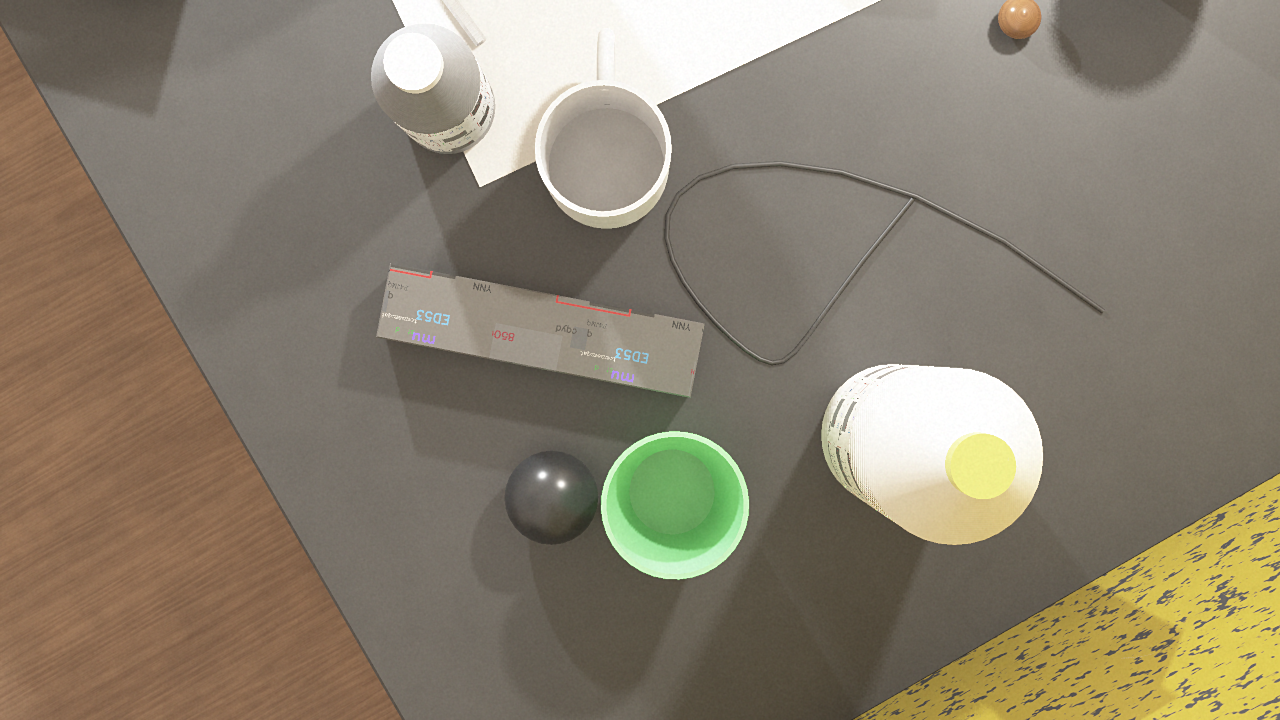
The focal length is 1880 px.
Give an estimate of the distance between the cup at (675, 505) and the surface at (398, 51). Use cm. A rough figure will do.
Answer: I get 34 cm.
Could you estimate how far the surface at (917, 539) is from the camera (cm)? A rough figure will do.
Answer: It's 117 cm away.
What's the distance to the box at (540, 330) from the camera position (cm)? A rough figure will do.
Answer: 113 cm, roughly.
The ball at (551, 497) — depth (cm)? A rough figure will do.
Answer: It's roughly 111 cm from the lens.
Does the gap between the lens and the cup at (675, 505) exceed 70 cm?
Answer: Yes
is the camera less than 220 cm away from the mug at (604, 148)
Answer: Yes
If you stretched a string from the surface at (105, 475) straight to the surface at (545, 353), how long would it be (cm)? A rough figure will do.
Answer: Close to 84 cm.
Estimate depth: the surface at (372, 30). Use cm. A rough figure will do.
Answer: 117 cm.
